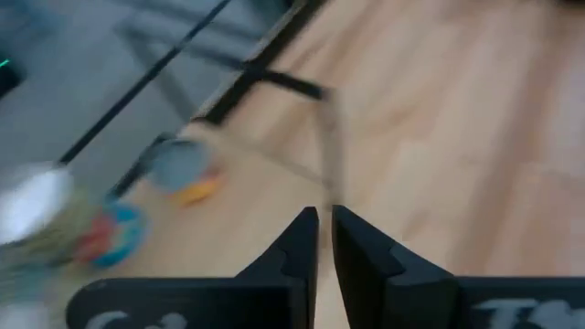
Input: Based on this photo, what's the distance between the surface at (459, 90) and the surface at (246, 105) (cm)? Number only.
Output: 28.1
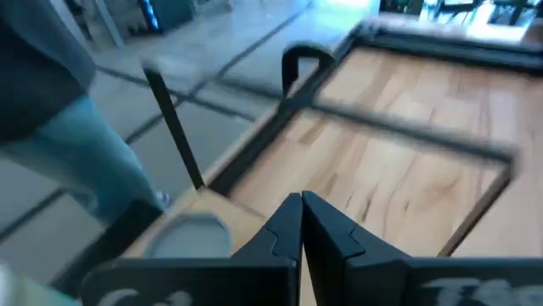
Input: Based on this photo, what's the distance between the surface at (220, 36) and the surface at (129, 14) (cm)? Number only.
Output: 106.4
